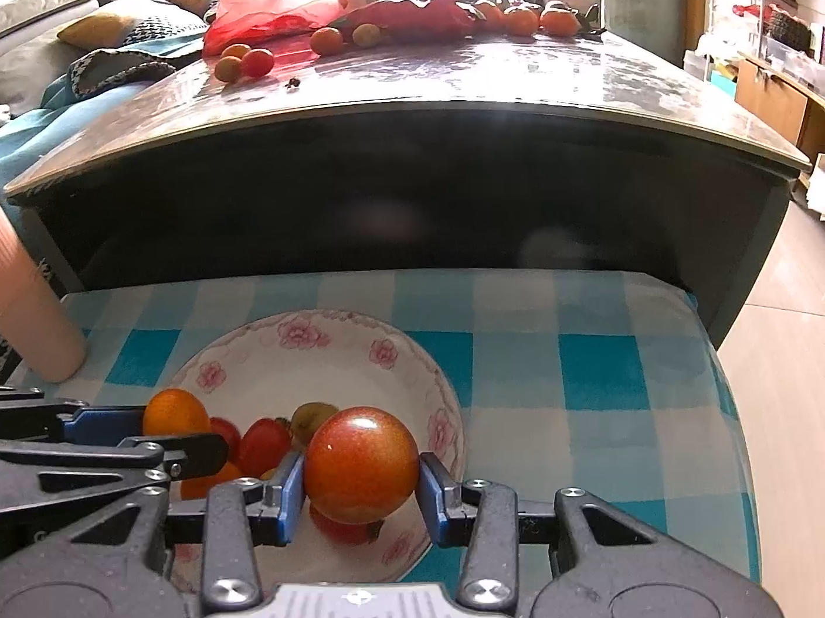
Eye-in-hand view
### how wide the smooth red tomato is? No need to be exact. Reply in plain English.
The real width of the smooth red tomato is roughly 35mm.

### Of the smooth red tomato and the floral white porcelain plate, which has the smaller depth? Reply in plain English.
Between the smooth red tomato and the floral white porcelain plate, the one that comes first in depth is the smooth red tomato.

